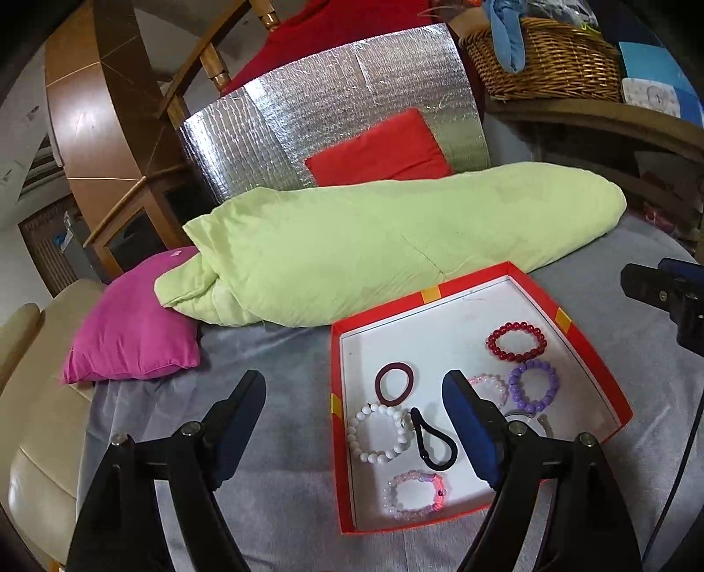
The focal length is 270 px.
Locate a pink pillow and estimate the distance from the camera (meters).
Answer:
(132,335), 0.397 meters

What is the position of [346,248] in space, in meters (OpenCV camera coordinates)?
(-0.007, -0.069, 0.344)

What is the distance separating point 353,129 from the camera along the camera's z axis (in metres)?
0.750

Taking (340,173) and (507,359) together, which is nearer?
(507,359)

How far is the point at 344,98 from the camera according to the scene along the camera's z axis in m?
0.684

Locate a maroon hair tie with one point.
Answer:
(396, 382)

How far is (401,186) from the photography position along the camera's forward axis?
394mm

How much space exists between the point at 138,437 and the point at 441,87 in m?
1.236

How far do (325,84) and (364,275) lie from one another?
0.726 meters

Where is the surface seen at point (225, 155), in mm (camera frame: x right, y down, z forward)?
(-438, -508, 759)

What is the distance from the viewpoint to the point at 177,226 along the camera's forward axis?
0.709m

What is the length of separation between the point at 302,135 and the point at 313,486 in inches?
35.90

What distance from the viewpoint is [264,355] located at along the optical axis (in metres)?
0.430

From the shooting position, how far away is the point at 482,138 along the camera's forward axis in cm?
72.9

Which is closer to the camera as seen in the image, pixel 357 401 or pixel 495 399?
pixel 495 399

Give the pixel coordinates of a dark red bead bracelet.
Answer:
(516, 342)

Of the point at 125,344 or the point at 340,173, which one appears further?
the point at 340,173

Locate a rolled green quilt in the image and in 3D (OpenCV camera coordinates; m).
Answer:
[374, 247], at (0.030, -0.071, 0.342)

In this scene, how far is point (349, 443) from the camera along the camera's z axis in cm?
24.5

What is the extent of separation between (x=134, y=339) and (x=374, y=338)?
0.454 metres

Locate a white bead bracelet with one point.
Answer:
(379,434)

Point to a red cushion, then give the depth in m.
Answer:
[379,150], 0.731 m

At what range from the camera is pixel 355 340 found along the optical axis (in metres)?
0.362
